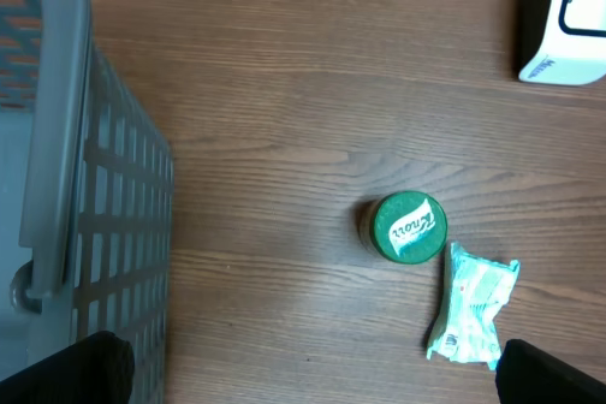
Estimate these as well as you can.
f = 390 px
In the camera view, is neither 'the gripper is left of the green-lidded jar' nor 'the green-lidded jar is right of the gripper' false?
Yes
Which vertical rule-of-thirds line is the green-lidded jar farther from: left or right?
Left
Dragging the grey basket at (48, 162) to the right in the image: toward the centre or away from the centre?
Toward the centre
